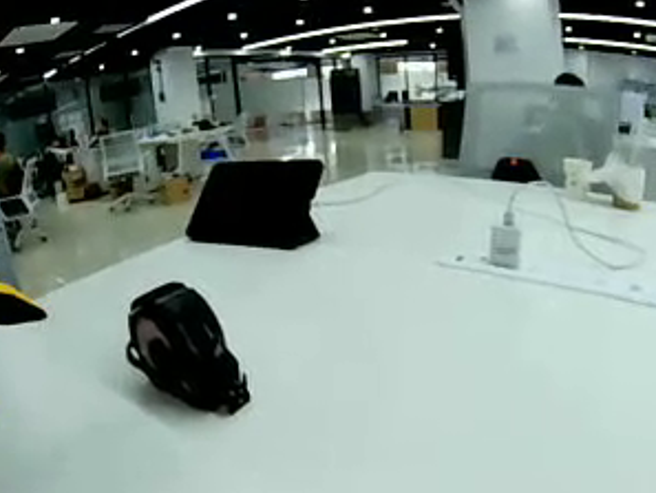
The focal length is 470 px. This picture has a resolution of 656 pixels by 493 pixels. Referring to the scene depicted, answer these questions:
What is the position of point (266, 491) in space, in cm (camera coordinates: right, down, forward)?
(-3.6, 14.5, 24.8)

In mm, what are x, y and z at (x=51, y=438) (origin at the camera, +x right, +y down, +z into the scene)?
(-215, 146, 295)

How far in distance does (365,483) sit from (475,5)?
6.06 m

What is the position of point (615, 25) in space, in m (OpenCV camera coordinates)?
(3.905, -3.101, 4.986)

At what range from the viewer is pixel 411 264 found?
59.0cm

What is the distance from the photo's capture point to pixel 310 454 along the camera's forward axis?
279mm

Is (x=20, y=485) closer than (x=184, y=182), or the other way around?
(x=20, y=485)

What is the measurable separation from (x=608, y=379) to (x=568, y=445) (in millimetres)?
97

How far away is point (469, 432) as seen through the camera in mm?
286

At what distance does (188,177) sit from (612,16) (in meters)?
5.79

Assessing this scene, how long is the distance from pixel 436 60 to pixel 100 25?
167.46 inches

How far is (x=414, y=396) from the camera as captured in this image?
0.33m

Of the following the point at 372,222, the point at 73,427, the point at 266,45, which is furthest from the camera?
the point at 266,45

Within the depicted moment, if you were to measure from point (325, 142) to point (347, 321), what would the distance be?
4.78m

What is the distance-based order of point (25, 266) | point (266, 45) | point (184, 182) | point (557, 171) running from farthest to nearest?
point (266, 45)
point (184, 182)
point (25, 266)
point (557, 171)

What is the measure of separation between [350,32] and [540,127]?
4770mm

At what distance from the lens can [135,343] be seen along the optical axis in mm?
354

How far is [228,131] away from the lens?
5.08m

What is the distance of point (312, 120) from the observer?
5431 mm

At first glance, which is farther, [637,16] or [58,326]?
[637,16]

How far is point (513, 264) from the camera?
55.5 centimetres

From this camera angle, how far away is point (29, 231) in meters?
4.22

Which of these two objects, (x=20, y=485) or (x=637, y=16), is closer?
(x=20, y=485)
